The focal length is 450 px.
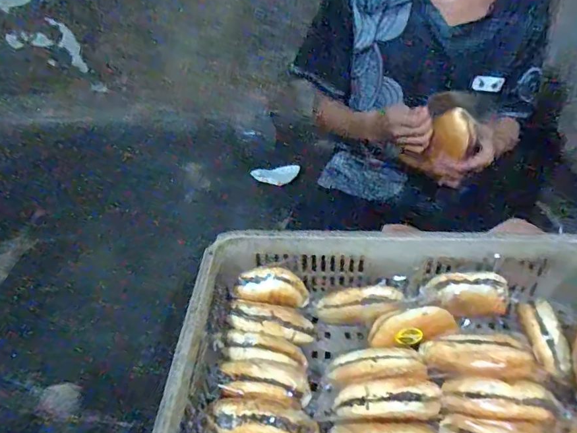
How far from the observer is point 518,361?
63.6 cm

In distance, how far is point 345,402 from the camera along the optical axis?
634 mm

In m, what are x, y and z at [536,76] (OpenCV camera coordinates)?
(0.476, -0.271, 0.879)

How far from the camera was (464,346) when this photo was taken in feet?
2.109

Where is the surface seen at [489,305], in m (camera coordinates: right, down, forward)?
(0.314, 0.139, 0.733)

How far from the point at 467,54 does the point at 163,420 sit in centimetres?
80.9

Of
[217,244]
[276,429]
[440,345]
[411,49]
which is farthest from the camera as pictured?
[411,49]

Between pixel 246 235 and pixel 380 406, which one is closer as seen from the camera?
pixel 380 406

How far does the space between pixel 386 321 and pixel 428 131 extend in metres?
0.301

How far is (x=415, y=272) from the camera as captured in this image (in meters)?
0.774

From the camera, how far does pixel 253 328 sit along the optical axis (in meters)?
0.689

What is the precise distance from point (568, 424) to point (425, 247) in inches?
11.77

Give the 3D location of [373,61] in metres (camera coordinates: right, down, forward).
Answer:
(0.165, -0.304, 0.877)

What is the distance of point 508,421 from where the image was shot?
0.586 meters

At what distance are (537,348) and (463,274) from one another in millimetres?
140

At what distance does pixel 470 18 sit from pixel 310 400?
0.728m

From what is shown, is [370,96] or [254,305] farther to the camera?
[370,96]

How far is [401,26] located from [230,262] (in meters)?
0.546

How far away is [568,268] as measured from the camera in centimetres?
74.6

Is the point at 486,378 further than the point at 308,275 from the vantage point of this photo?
No

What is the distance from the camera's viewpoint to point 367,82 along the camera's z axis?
906 millimetres

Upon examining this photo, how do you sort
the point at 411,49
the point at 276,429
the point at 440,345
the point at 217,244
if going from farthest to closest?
1. the point at 411,49
2. the point at 217,244
3. the point at 440,345
4. the point at 276,429

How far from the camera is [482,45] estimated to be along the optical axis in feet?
2.830
